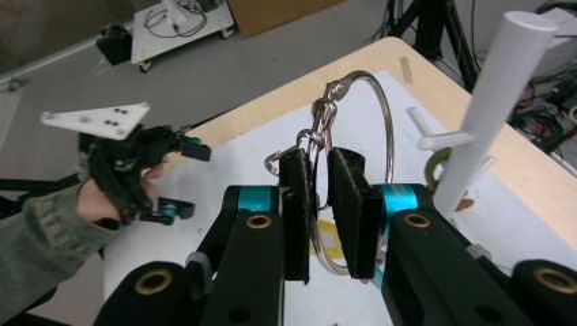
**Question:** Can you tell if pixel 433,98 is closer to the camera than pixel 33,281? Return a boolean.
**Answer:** false

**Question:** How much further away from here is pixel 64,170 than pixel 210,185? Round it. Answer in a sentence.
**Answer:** Pixel 64,170 is farther by 1.11 meters.

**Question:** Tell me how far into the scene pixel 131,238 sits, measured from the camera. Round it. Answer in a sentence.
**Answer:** The camera is 0.42 meters from pixel 131,238.

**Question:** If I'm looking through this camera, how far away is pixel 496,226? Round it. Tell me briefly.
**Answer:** 0.32 meters.

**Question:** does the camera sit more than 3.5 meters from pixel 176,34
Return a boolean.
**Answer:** false

